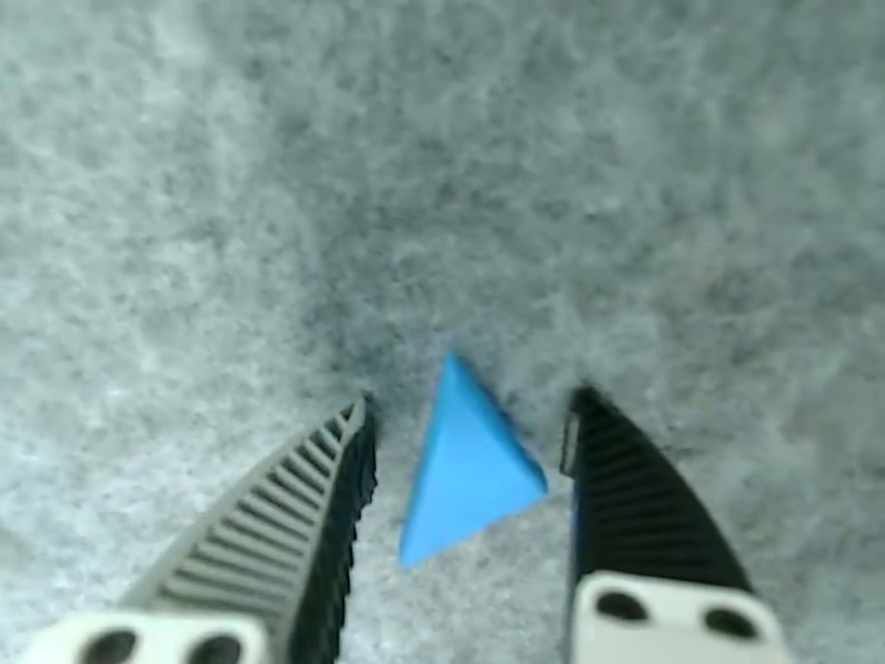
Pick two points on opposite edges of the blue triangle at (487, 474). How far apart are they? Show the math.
Physical size ≈ 2.5 cm
Endpoints: (422, 458), (545, 489)
Apparent size = √((545 − 422)² + (489 − 458)²) = 127 px
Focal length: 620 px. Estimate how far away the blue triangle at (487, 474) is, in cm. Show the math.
Depth = focal length × physical size ÷ apparent size = 620 × 2.5 ÷ 127 = 12.2 cm
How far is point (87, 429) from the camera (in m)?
0.114
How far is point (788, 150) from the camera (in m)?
0.096
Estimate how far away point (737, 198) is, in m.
0.099
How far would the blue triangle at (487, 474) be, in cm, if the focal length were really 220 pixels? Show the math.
Depth = focal length × physical size ÷ apparent size = 220 × 2.5 ÷ 127 = 4.3 cm
